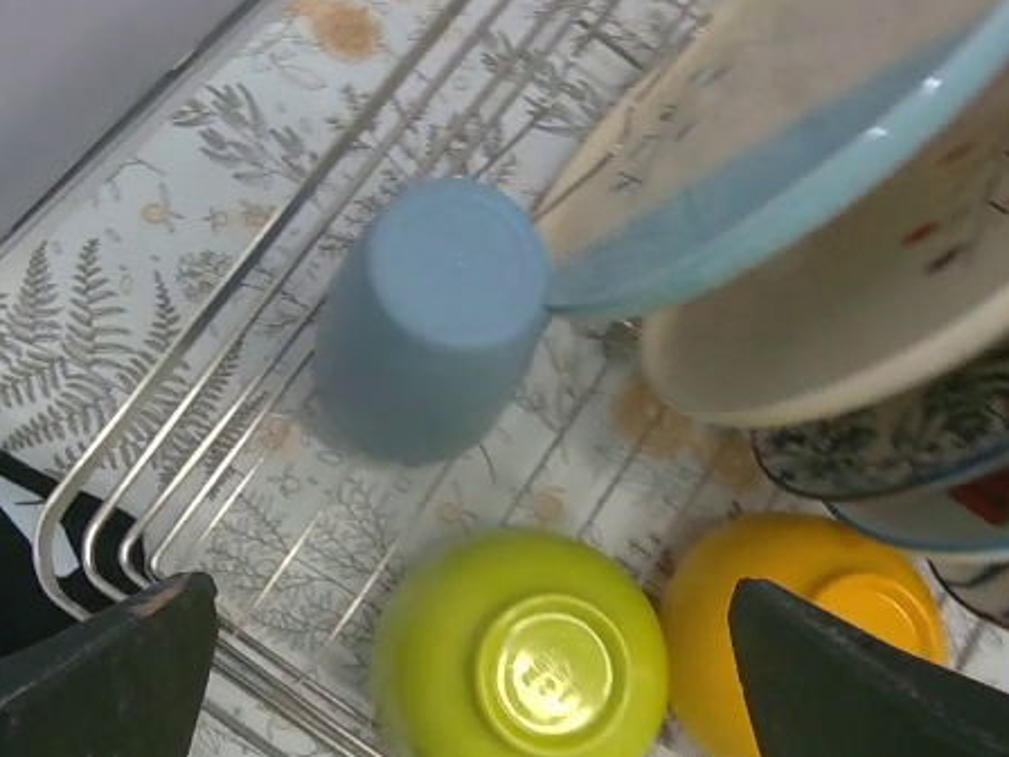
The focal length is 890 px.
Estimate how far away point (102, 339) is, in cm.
35.8
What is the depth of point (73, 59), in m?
0.356
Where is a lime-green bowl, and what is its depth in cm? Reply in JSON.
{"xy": [521, 670], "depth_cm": 27.9}
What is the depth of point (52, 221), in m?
0.367
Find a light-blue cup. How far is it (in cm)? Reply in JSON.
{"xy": [435, 316], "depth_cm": 24.2}
